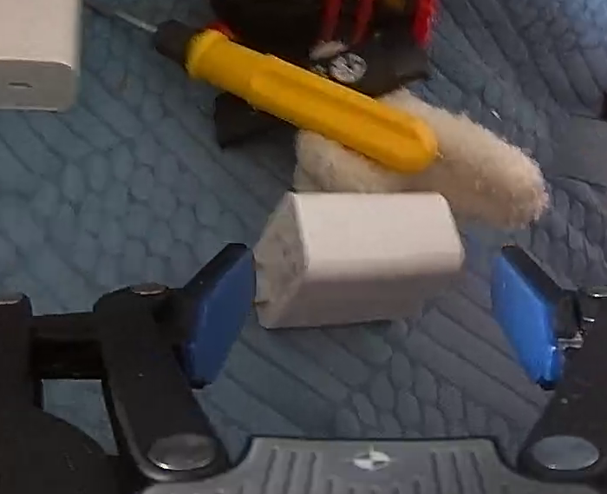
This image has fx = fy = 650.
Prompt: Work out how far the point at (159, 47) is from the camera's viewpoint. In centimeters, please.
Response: Approximately 25.2 cm.

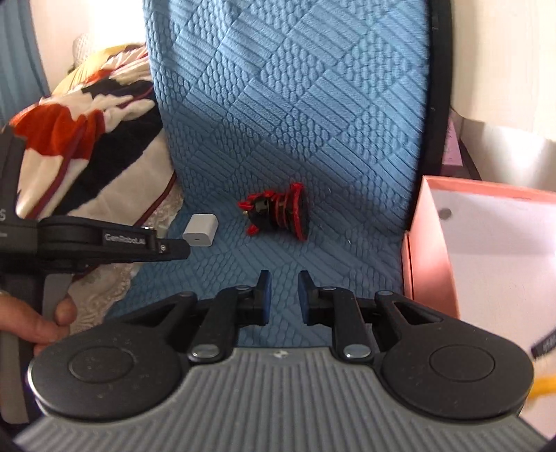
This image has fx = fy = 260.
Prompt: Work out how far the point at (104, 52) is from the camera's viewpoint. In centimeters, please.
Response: Approximately 92.1 cm.

